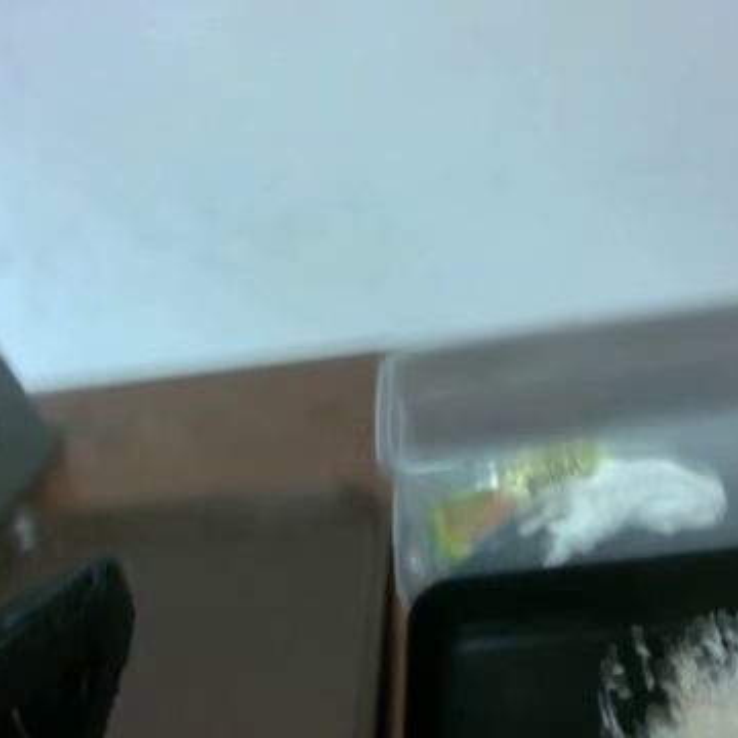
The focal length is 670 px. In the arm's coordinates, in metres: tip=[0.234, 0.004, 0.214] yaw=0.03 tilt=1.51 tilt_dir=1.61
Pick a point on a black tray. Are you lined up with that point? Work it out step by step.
Black tray: at (513, 636)
Spot straight below the gripper: below the picture
Error right in the picture ~ 0.002 m
Error up in the picture ~ 0.175 m
Picture right, in the arm's axes = (cos(yaw), sin(yaw)) = (cos(0.03), sin(0.03)) = (1.000, 0.030)
Picture up, in the arm's axes = (-sin(yaw), cos(yaw)) = (-0.030, 1.000)
Move = error right * picture right + error up * picture up = 0.002 * (1.000, 0.030) + 0.175 * (-0.030, 1.000) = (-0.003, 0.175) m
Target = tip + move = (0.234, 0.004) + (-0.003, 0.175) = (0.231, 0.179) m
Length of the move = sqrt((-0.003)**2 + 0.175**2) = 0.175 m
Lined up (within 0.02 m)? 0.175 >= 0.02, so no
